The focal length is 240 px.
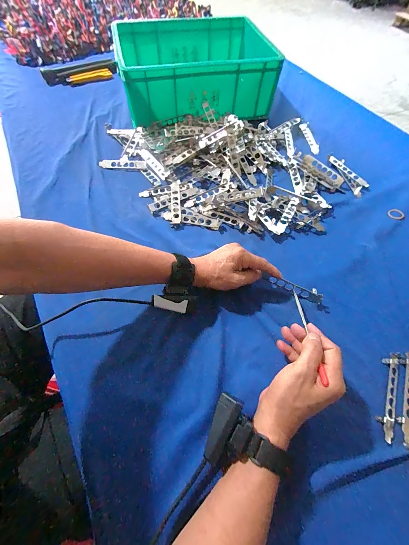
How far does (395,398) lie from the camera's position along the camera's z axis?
340mm

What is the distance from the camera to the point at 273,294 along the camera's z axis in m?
0.42

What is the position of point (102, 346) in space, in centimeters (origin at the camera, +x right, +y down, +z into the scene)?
(-16.0, 11.7, 37.6)

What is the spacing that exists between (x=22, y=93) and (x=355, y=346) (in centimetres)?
114.1

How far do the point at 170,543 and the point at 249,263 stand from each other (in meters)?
0.35

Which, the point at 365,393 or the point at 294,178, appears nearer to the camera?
the point at 365,393

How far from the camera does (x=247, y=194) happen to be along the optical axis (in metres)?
0.51

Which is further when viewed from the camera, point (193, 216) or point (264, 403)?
point (193, 216)

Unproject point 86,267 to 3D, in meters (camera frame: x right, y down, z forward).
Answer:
(-0.139, -0.006, 0.282)

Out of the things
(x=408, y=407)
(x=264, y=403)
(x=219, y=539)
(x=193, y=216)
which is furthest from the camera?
(x=193, y=216)

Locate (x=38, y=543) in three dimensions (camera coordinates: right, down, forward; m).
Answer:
(-0.222, 0.362, 0.321)

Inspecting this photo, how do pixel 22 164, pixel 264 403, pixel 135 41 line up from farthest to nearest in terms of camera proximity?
pixel 135 41 > pixel 22 164 > pixel 264 403

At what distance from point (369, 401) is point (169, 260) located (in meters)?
0.35

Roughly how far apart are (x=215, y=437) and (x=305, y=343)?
154 millimetres

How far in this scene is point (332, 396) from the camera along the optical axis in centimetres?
26.8

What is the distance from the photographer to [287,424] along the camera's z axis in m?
0.27

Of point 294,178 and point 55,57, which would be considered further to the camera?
point 55,57

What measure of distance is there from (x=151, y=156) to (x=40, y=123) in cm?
36.0

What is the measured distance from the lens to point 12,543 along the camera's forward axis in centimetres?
30.8

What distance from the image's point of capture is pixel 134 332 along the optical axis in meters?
0.39

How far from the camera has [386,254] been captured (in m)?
0.48

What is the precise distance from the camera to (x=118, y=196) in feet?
1.78

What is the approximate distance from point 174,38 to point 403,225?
0.85m
